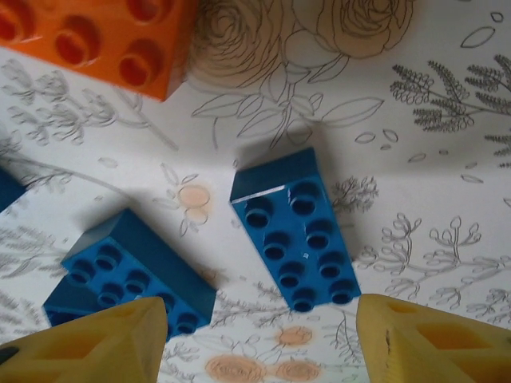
[request] Scanning the photo from the right edge inward, does the blue brick at (11,191) show up later than the blue lego at (279,197)?
A: no B: yes
[reply] B
[request] From the viewpoint of someone looking back toward the camera, is the blue lego at (279,197) right of the blue brick at (11,191)?
A: no B: yes
[reply] A
